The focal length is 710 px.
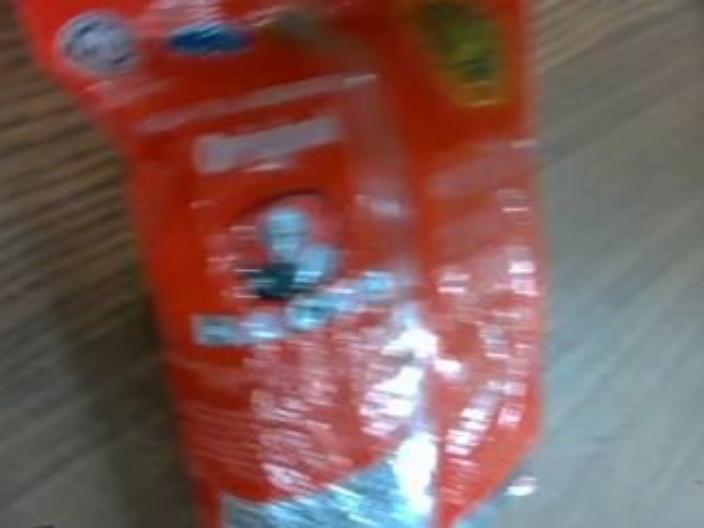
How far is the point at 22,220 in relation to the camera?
12.1 cm

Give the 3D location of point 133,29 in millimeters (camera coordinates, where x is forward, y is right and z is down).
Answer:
(104, -30, -32)

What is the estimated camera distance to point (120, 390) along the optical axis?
0.450ft

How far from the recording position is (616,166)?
247mm

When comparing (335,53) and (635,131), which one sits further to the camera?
(635,131)

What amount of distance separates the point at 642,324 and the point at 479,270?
0.568 feet

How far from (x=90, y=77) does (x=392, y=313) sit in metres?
0.061

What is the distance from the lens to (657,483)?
1.112ft

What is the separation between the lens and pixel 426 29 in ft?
0.443

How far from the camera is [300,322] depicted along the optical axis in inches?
4.64

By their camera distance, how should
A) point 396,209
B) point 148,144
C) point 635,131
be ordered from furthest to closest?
1. point 635,131
2. point 396,209
3. point 148,144

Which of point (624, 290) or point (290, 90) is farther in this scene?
point (624, 290)

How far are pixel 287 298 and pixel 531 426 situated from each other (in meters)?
0.092

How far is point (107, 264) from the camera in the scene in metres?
0.131

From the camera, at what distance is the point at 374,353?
0.128 metres

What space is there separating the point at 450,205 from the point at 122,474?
8.3cm

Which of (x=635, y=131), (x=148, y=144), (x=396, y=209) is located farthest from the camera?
(x=635, y=131)

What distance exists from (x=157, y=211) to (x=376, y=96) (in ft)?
0.138

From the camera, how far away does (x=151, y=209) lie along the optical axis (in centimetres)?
10.8

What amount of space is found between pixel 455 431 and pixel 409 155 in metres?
0.061

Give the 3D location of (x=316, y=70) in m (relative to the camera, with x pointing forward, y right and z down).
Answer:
(0.118, -0.005, -0.031)

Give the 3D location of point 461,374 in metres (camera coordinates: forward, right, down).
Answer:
(0.148, 0.024, 0.024)
